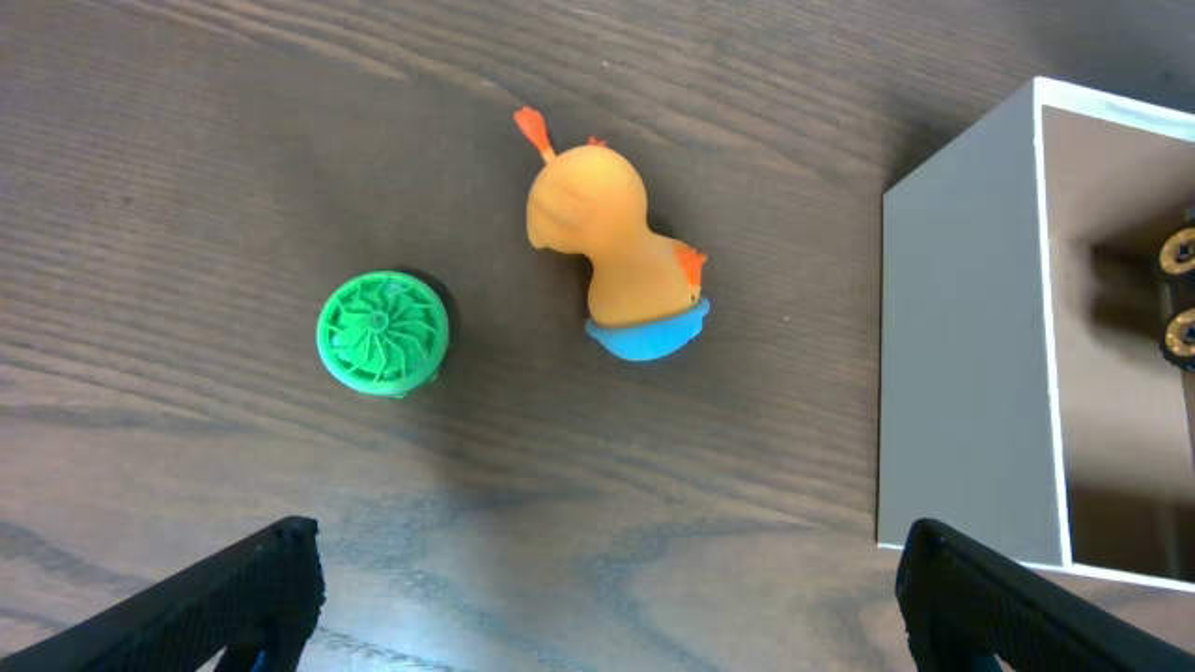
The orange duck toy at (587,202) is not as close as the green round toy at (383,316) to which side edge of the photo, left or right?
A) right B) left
B)
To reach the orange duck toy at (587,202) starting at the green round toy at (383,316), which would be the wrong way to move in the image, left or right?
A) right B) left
B)
